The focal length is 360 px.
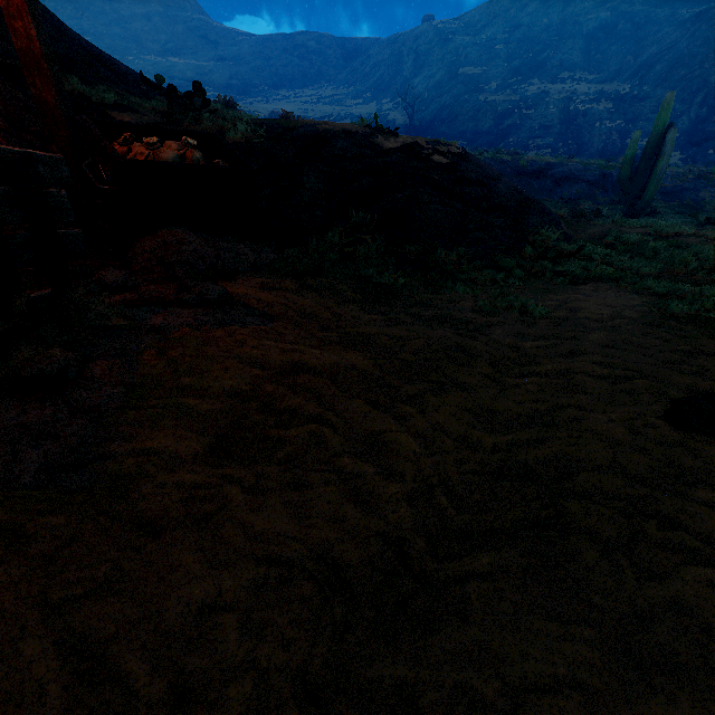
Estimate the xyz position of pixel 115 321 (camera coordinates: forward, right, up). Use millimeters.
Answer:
(2160, -1461, 219)

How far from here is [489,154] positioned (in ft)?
69.2

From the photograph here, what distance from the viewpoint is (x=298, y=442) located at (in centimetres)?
159

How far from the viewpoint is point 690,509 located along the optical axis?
126 cm

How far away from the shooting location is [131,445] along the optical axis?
1419 mm

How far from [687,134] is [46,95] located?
4879 cm

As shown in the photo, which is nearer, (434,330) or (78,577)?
(78,577)

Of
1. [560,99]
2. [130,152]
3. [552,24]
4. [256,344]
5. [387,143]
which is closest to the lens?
[256,344]

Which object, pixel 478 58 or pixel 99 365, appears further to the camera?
pixel 478 58

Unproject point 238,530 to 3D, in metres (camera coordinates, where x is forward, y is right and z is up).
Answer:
(1.12, -0.37, -0.54)

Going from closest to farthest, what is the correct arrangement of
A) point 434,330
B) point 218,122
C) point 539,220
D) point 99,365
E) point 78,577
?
1. point 78,577
2. point 99,365
3. point 434,330
4. point 218,122
5. point 539,220

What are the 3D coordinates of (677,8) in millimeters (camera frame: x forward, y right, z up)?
(48375, 43311, 47241)

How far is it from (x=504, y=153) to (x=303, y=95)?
7330 cm

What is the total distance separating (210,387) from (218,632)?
115cm

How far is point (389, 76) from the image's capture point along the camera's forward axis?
7231 centimetres

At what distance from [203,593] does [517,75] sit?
71.5m

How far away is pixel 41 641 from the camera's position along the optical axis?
77cm

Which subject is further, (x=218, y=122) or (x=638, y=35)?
(x=638, y=35)

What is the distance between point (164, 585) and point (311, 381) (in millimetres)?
1198

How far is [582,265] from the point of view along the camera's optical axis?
540cm

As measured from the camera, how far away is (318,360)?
219cm

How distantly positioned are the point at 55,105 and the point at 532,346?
5263 mm

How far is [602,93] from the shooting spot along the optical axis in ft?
141
